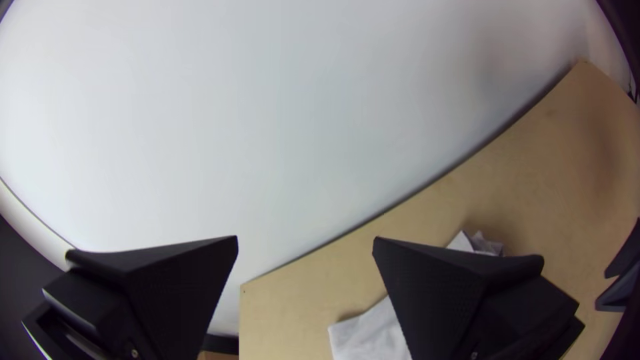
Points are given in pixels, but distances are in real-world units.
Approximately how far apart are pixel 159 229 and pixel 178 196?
0.454 ft

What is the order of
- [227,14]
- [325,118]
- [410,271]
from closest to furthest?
[410,271]
[227,14]
[325,118]

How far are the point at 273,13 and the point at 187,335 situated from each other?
30.1cm

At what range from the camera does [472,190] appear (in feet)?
1.07

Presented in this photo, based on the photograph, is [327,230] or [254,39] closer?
[254,39]

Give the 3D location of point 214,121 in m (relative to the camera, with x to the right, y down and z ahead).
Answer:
(-0.130, -0.088, 0.303)

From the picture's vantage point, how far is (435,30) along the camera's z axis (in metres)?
0.24

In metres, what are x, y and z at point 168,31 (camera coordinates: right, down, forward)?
(-0.173, -0.191, 0.205)

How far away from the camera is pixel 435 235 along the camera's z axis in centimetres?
34.0

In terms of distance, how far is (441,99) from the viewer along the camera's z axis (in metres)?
0.32

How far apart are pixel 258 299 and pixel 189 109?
48.3 centimetres

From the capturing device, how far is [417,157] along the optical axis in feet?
1.28

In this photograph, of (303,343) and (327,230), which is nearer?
(303,343)

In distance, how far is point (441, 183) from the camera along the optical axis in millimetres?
382

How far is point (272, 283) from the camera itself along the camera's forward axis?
540mm

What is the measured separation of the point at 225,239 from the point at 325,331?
393 millimetres

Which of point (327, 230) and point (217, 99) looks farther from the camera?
point (327, 230)

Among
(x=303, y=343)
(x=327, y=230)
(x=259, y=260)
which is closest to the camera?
(x=303, y=343)

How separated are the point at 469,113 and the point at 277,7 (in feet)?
1.20

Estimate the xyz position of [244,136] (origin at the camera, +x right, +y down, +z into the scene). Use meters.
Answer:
(-0.090, -0.068, 0.327)

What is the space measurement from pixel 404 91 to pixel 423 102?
1.68 inches

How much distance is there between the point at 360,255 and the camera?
42.6 centimetres

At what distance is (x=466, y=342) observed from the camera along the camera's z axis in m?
0.04
